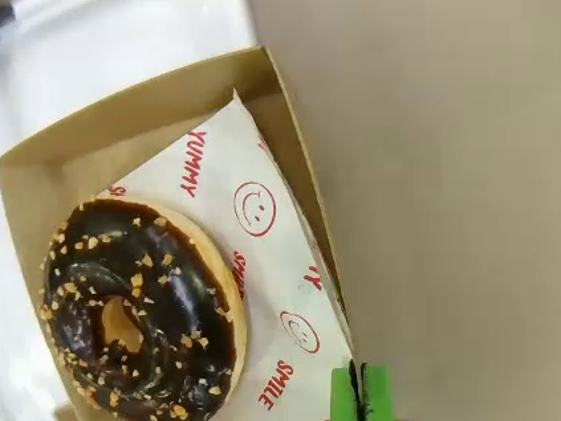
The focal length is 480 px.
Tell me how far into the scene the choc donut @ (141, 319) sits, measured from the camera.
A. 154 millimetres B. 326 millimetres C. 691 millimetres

A.

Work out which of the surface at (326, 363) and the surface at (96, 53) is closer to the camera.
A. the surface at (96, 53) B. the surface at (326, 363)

B.

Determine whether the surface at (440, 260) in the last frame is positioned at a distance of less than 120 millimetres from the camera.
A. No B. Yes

A.

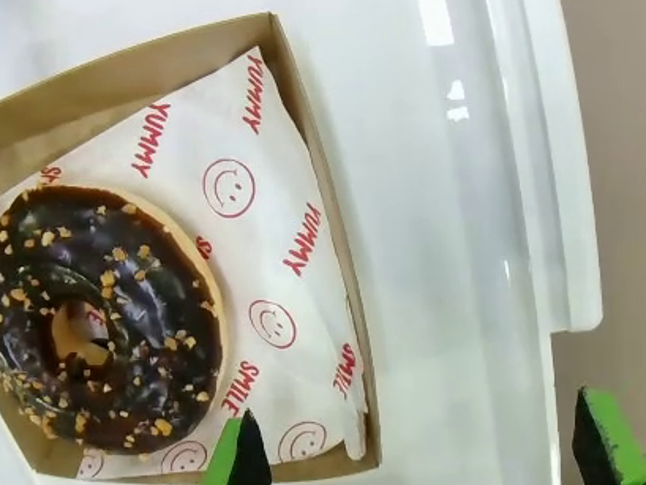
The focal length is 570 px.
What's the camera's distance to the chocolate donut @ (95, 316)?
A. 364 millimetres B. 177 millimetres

B.

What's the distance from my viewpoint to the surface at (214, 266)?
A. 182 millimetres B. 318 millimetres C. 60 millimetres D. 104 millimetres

A.

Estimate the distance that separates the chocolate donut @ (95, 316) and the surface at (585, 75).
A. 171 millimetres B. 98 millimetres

A.

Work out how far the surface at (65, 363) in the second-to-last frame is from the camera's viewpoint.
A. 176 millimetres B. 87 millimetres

A.

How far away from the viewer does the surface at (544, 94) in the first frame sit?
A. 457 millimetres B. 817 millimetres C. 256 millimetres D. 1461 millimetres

C.

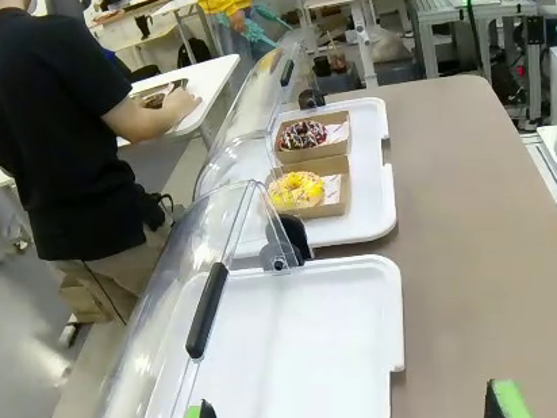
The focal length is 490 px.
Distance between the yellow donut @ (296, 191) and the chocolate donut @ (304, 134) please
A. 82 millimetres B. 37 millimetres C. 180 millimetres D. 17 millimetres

C.

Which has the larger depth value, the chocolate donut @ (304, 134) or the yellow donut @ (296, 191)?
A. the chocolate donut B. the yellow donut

A.

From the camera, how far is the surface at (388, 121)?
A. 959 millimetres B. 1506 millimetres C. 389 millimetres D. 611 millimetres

A.

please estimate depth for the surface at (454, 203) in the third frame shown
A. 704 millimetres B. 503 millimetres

A.

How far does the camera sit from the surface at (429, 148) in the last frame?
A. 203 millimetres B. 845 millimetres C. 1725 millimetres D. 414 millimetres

B.

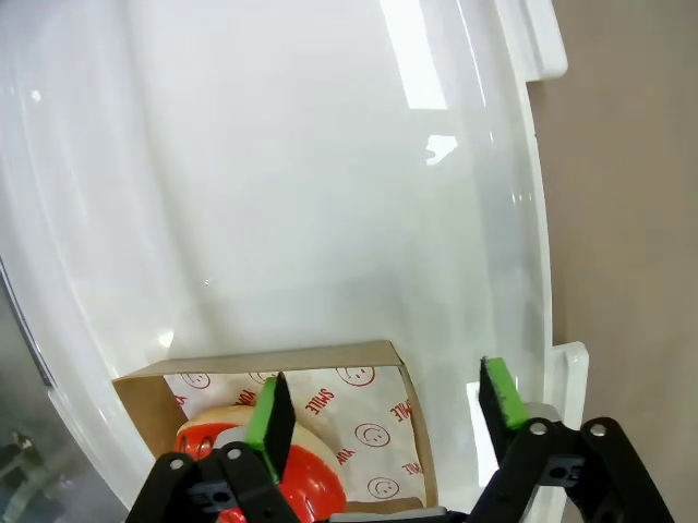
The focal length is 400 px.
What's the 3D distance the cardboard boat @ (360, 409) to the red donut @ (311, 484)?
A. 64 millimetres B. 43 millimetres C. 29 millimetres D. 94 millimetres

B.

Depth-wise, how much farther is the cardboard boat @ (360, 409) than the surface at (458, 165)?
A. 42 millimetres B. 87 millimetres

A.

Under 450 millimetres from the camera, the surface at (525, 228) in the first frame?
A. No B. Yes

B.

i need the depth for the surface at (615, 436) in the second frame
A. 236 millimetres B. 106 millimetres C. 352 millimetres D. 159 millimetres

B.

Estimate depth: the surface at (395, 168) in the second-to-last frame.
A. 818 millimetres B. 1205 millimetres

A.

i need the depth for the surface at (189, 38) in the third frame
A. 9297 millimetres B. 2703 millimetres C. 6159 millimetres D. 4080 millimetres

D.

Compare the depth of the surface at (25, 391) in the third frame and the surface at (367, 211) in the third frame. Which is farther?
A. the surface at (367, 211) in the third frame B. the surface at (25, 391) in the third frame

B.

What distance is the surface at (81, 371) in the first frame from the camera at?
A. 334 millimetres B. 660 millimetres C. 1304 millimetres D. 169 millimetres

D.

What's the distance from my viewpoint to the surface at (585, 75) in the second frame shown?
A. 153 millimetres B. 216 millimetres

A.

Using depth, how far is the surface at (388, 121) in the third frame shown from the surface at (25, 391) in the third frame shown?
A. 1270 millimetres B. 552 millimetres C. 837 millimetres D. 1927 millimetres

D.

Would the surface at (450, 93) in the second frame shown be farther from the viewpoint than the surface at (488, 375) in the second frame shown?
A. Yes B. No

B.

